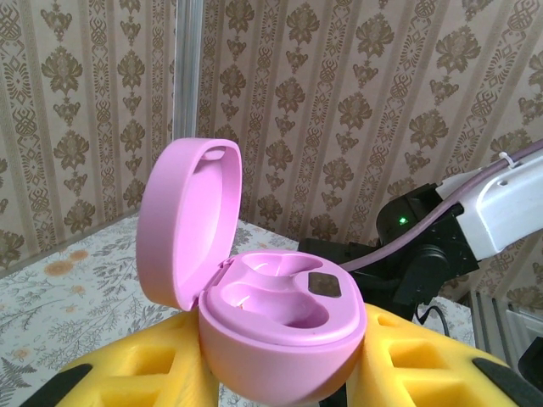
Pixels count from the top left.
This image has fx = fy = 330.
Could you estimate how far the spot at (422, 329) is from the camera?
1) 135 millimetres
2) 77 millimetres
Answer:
2
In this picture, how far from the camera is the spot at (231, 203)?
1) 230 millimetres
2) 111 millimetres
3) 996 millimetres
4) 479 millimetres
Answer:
2
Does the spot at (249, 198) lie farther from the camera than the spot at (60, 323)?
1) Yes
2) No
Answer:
1
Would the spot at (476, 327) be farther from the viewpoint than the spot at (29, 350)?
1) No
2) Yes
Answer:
2
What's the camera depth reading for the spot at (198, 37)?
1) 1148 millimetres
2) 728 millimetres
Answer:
2
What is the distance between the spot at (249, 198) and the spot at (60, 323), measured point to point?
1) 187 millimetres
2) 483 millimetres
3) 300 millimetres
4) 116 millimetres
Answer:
2
